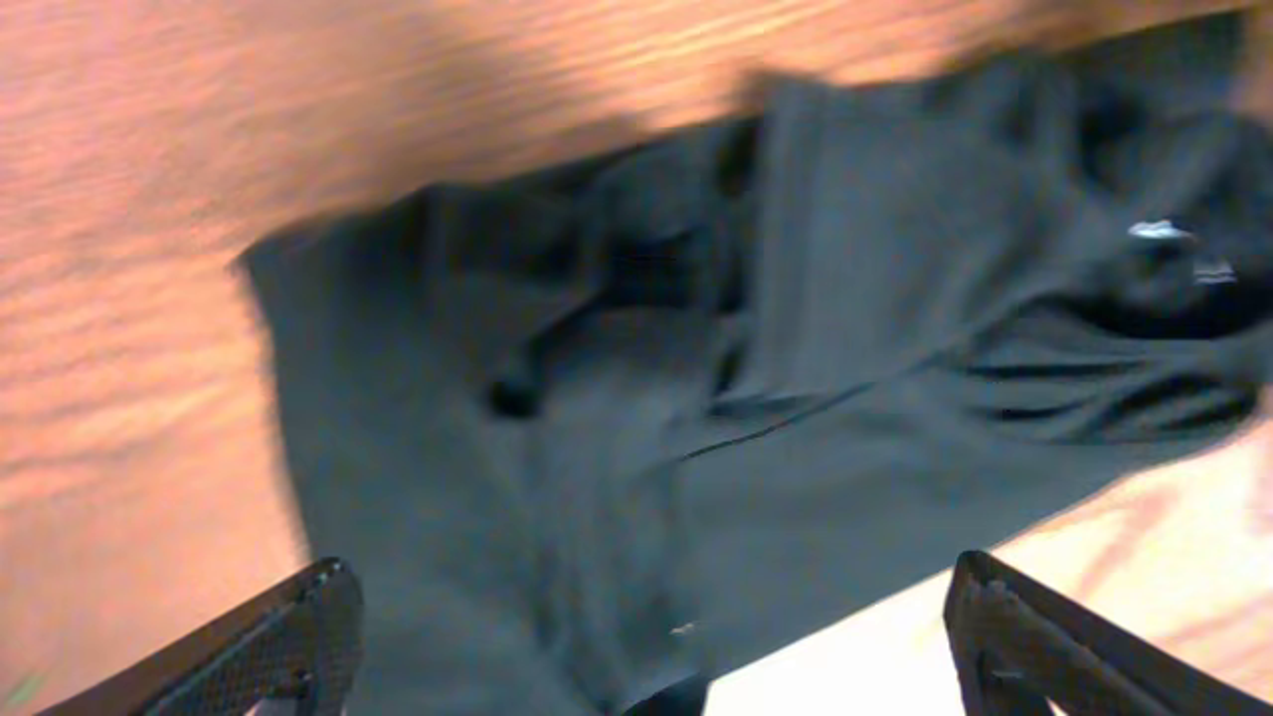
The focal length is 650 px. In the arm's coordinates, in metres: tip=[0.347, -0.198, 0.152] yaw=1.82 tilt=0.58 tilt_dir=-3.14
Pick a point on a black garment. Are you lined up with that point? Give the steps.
Black garment: at (709, 370)
Spot straight below the gripper: (575, 492)
Error right in the image ~ 0.044 m
Error up in the image ~ 0.043 m
Image right, in the arm's axes = (cos(yaw), sin(yaw)) = (cos(1.82), sin(1.82)) = (-0.247, 0.969)
Image up, in the arm's axes = (-sin(yaw), cos(yaw)) = (-0.969, -0.247)
Move = error right * image right + error up * image up = 0.044 * (-0.247, 0.969) + 0.043 * (-0.969, -0.247) = (-0.053, 0.032) m
New position = tip + move = (0.347, -0.198) + (-0.053, 0.032) = (0.294, -0.166) m
Distance to move = sqrt((-0.053)**2 + 0.032**2) = 0.062 m
Lined up (within 0.02 m)? 0.062 >= 0.02, so no
